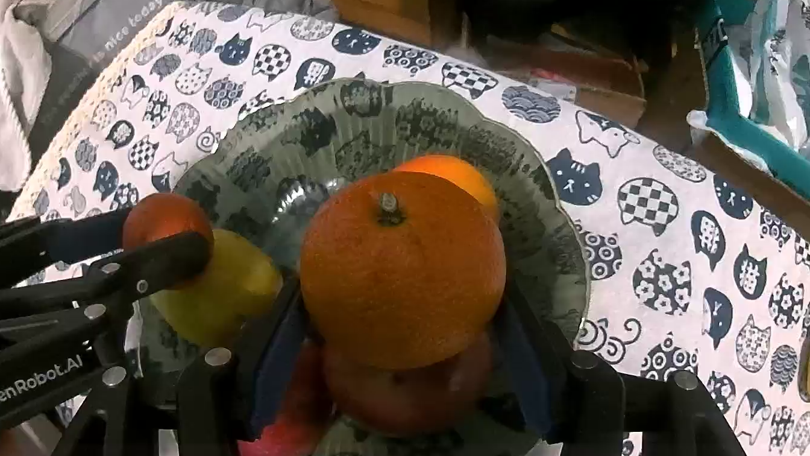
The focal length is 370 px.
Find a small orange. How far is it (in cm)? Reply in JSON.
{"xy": [404, 260], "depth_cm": 8.9}
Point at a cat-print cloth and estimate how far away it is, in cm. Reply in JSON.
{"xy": [702, 282], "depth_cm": 16.2}
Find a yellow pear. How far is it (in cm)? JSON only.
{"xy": [240, 282], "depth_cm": 17.4}
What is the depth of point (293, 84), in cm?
28.6
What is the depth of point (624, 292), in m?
0.169
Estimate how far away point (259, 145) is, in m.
0.260
